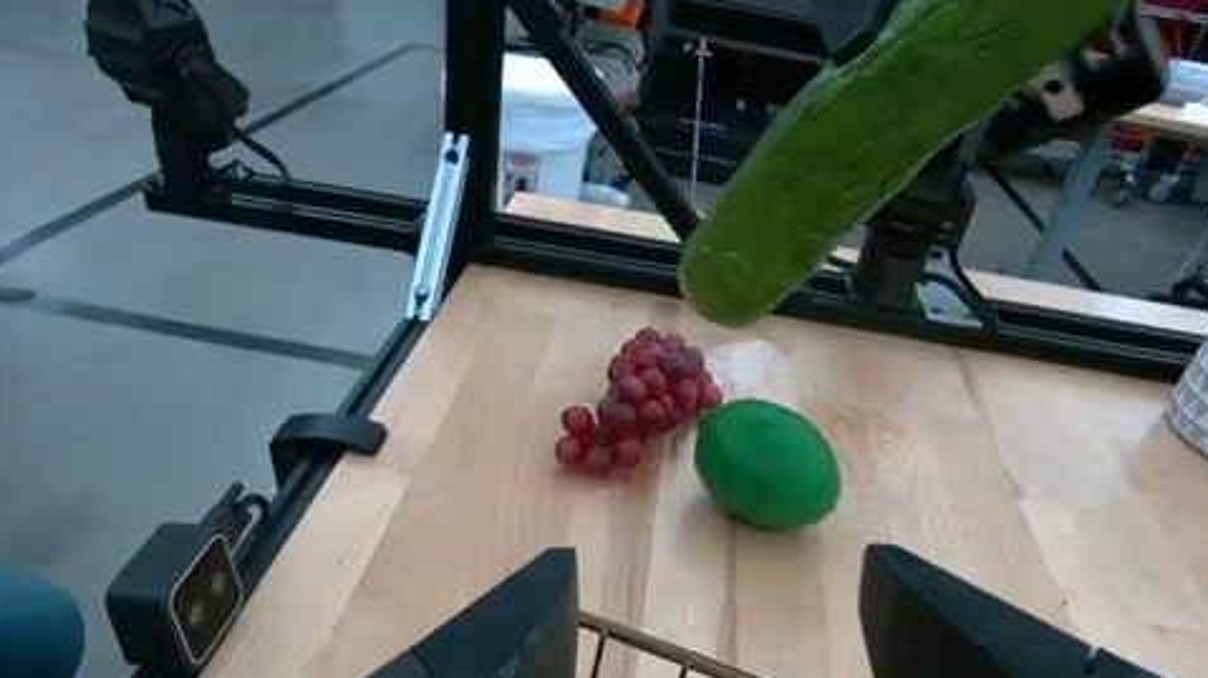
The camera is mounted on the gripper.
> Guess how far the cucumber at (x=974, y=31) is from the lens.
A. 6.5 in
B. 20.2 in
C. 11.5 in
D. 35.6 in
A.
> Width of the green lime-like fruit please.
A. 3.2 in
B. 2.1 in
A.
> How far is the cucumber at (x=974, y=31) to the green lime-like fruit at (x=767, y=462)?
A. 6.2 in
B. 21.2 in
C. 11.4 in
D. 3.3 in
C.
